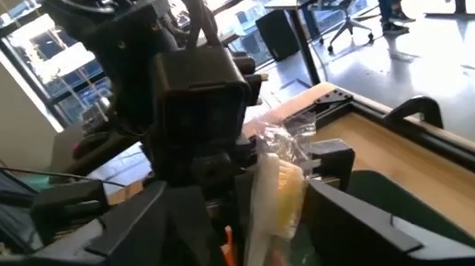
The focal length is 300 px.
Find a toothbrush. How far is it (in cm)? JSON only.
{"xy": [277, 191], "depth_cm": 10.0}
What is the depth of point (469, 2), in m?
2.592
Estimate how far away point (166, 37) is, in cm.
19.7
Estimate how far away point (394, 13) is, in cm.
288.8
